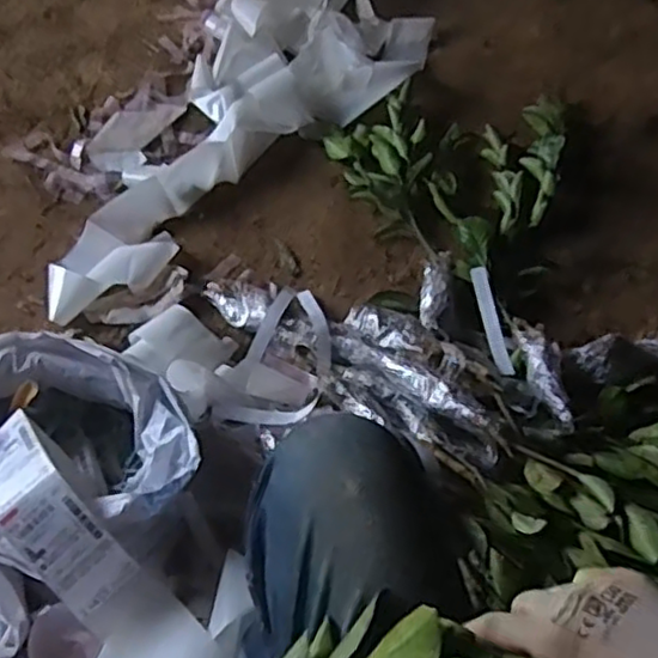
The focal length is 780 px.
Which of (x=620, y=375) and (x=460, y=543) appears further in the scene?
(x=620, y=375)

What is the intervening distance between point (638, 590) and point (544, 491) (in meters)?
0.400

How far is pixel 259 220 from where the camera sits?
1213 millimetres

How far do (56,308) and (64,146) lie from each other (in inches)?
13.38

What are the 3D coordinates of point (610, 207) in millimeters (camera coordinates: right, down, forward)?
(415, -179, 1183)

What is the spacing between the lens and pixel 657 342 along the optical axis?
105.1cm

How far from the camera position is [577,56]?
1352 mm

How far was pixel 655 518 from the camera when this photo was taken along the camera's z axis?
0.778 meters

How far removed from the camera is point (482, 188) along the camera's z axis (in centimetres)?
118.3

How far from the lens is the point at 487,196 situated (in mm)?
1179

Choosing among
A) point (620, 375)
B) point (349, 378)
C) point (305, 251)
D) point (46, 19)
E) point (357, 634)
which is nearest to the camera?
point (357, 634)

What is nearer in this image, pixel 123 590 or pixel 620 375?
pixel 123 590

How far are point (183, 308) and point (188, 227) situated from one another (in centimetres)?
17.5

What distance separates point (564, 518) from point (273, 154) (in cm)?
73.7

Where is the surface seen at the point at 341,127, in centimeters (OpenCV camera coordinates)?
(1.8, -32.5, 127.5)

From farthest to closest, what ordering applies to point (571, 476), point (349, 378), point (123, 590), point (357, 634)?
point (349, 378) > point (571, 476) > point (123, 590) > point (357, 634)

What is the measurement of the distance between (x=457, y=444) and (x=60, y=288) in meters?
0.594

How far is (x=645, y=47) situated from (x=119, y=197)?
93.1 cm

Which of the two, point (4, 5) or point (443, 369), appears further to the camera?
point (4, 5)

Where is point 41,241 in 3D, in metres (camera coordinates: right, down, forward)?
(-0.442, -0.134, 1.177)

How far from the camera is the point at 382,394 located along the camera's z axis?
2.972 ft

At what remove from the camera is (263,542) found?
22.85 inches

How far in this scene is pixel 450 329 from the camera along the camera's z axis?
104.6cm
